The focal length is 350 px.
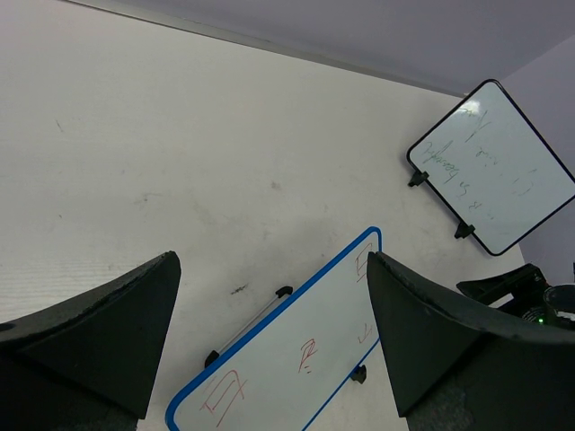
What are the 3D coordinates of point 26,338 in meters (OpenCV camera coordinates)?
(-0.047, 0.021, 0.063)

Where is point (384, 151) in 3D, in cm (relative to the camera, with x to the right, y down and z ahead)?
(19.3, -13.4, 69.2)

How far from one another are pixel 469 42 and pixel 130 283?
866 millimetres

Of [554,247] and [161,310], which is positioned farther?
[554,247]

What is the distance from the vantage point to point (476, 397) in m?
0.065

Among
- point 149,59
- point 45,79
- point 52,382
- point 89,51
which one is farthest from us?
point 149,59

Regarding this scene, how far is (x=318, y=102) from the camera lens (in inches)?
25.41

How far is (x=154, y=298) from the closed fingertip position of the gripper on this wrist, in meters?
0.051

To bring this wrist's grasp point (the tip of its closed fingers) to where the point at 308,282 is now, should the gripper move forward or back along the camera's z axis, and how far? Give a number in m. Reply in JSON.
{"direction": "forward", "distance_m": 0.203}

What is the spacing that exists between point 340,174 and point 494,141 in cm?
31.3

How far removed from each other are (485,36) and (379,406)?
29.33 inches

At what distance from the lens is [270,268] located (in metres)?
0.504

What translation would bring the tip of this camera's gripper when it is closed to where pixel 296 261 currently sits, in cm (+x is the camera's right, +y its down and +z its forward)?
(2.0, 4.6, 37.7)

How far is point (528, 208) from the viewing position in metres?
0.694

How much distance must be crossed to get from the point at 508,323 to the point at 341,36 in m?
0.712

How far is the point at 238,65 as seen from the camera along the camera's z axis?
58.3 centimetres

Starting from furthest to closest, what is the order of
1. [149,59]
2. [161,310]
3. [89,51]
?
[149,59] > [89,51] > [161,310]

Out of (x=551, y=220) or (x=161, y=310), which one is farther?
(x=551, y=220)

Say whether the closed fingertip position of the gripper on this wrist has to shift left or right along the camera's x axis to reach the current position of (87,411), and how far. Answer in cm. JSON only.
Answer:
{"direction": "left", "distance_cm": 4.1}

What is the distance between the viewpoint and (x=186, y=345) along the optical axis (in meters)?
0.423

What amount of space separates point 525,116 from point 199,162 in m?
0.600

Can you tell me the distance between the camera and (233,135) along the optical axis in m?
0.539

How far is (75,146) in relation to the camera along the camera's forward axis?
0.429 meters

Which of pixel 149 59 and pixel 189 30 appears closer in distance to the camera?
pixel 149 59

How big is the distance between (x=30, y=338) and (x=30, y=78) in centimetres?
49.0

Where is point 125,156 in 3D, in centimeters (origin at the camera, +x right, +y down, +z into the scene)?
(-20.7, -8.1, 45.4)

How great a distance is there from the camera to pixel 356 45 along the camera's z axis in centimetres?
70.8
